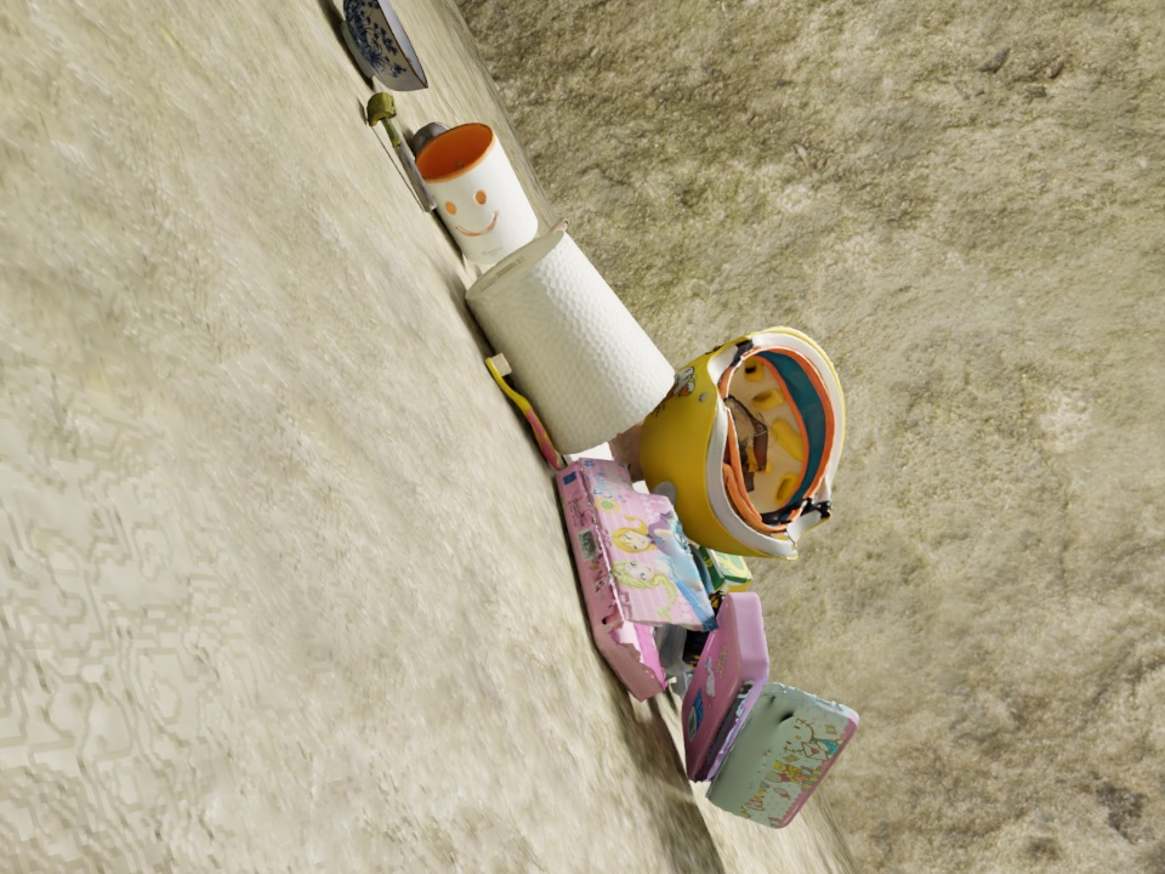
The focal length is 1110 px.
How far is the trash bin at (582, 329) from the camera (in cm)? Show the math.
Edges: (513, 252), (628, 429)
Physical span parallel to the image plane: about 18.8 cm
Apparent span = sqrt((628 - 513)^2 + (429 - 252)^2) = 211 px
Depth = focal length * physical span / apparent span = 1110 * 18.8 / 211 = 98.9 cm
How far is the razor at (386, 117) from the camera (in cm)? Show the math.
Edges: (378, 92), (425, 210)
Physical span parallel to the image plane: about 10.7 cm
Apparent span = sqrt((425 - 378)^2 + (210 - 92)^2) = 127 px
Depth = focal length * physical span / apparent span = 1110 * 10.7 / 127 = 93.5 cm
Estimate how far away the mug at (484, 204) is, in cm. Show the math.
Edges: (442, 132), (511, 253)
Physical span parallel to the image plane: about 13.0 cm
Apparent span = sqrt((511 - 442)^2 + (253 - 132)^2) = 139 px
Depth = focal length * physical span / apparent span = 1110 * 13.0 / 139 = 103.8 cm
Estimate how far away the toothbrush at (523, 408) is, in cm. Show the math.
Edges: (491, 357), (560, 468)
Physical span parallel to the image plane: about 11.3 cm
Apparent span = sqrt((560 - 491)^2 + (468 - 357)^2) = 131 px
Depth = focal length * physical span / apparent span = 1110 * 11.3 / 131 = 95.7 cm
